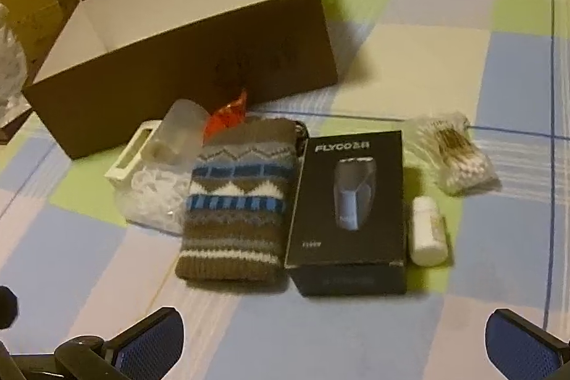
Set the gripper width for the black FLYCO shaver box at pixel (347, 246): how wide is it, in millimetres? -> about 78 millimetres
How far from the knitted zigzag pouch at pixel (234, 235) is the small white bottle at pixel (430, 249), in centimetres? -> about 14.5 centimetres
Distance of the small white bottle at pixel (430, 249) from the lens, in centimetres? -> about 31.6 centimetres
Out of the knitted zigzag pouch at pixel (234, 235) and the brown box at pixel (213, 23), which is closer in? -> the knitted zigzag pouch
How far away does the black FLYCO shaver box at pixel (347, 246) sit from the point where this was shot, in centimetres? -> about 30.3 centimetres
